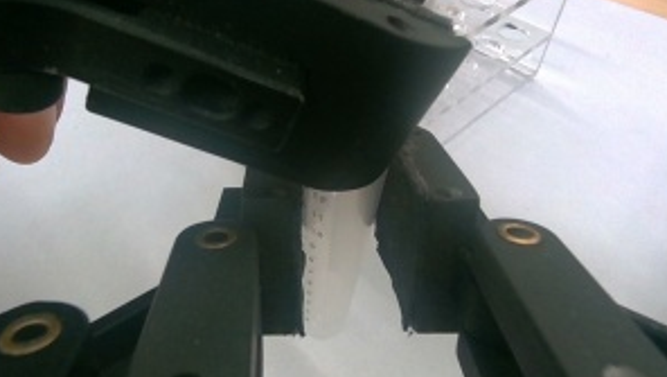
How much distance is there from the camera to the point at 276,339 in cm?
18.7

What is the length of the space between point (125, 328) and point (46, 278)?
0.154 m

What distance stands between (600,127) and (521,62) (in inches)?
2.46

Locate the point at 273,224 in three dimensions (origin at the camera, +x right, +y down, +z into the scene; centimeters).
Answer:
(-1.1, 0.6, 8.6)

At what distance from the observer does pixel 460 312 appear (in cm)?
9.4

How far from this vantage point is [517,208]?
0.761 feet

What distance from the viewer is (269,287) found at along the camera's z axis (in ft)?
0.293

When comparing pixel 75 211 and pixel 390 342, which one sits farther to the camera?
pixel 75 211

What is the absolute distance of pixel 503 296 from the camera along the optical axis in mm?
74

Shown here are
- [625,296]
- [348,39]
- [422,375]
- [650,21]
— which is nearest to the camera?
[348,39]

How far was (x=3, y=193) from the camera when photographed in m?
0.232

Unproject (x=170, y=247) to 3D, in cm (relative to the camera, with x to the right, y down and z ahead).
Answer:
(-7.3, 2.6, 21.4)

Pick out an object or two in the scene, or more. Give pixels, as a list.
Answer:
- clear plastic tube [339, 265]

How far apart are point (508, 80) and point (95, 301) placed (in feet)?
0.815

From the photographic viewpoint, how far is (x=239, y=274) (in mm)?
73

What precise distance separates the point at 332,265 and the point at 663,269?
16.9cm

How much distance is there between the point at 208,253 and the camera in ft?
0.253

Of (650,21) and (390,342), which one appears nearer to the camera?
(390,342)
